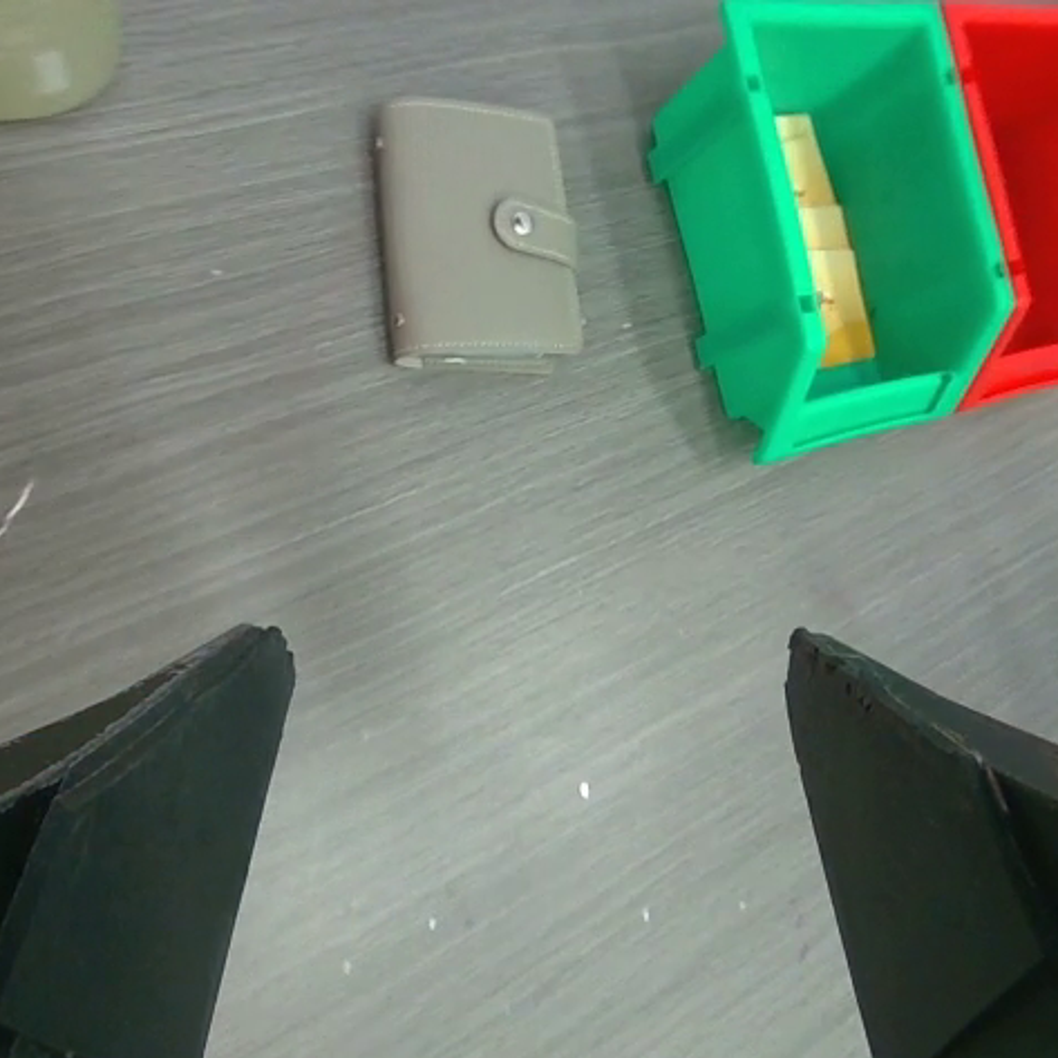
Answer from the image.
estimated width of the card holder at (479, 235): 7.8 centimeters.
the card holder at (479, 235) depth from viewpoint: 36.1 centimeters.
